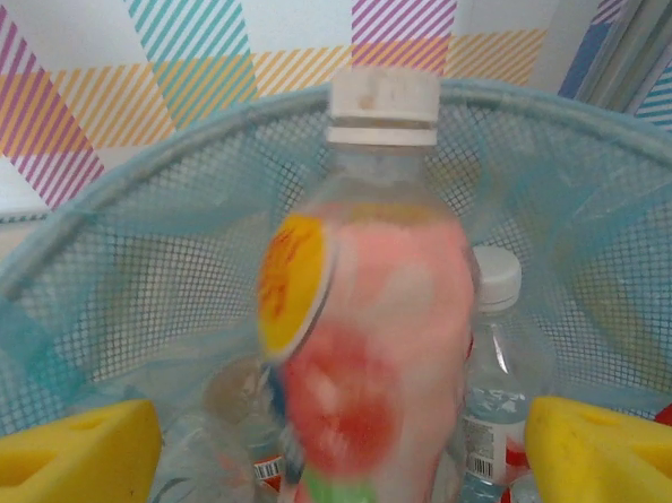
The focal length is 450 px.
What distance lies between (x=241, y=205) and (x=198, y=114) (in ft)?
0.955

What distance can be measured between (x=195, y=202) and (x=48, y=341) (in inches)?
2.55

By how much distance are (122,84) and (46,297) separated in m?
0.322

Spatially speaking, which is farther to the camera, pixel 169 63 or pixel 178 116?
pixel 178 116

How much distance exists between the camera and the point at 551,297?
217 mm

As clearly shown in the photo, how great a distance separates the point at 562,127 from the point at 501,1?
0.267 meters

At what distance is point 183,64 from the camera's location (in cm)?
38.3

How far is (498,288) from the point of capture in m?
0.200

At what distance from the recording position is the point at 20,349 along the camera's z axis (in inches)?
4.98

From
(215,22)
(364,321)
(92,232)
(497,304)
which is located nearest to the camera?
(364,321)

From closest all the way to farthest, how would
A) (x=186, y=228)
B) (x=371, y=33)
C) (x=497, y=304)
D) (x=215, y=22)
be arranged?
(x=186, y=228) < (x=497, y=304) < (x=215, y=22) < (x=371, y=33)

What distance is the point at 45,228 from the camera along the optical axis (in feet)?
0.435

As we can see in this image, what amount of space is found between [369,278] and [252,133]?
0.286ft

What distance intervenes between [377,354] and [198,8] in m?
0.347

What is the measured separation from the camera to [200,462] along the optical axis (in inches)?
5.66

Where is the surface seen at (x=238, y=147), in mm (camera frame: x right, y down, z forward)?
(-35, -38, 160)

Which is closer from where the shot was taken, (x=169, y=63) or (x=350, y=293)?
(x=350, y=293)

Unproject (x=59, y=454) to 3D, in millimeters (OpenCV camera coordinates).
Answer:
(-43, 31, 67)

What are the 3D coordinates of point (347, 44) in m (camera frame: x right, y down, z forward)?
(0.010, -0.180, 0.386)

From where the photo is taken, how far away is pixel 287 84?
1.349 ft

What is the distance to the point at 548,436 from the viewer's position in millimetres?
84

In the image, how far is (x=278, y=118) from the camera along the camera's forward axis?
0.164 m
